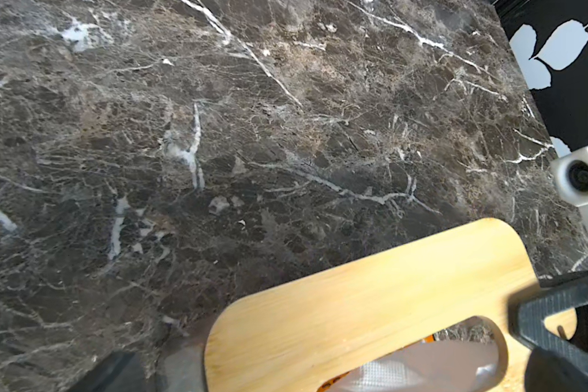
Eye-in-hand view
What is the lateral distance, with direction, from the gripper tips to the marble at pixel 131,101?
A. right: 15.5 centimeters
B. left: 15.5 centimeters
B. left: 15.5 centimeters
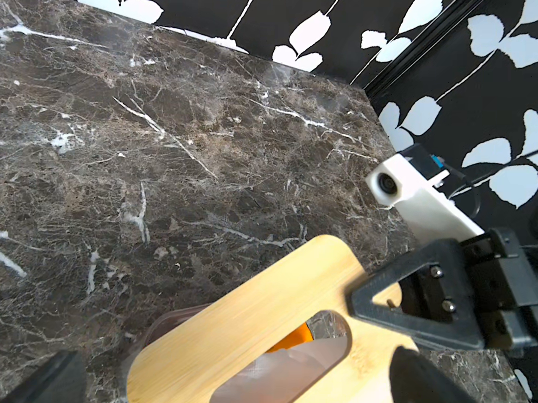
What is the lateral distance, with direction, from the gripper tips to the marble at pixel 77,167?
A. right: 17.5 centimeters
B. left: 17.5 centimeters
B. left: 17.5 centimeters
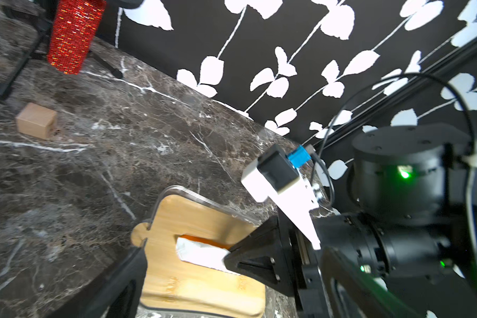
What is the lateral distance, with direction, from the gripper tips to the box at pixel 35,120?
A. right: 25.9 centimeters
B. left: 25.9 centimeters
B. left: 25.9 centimeters
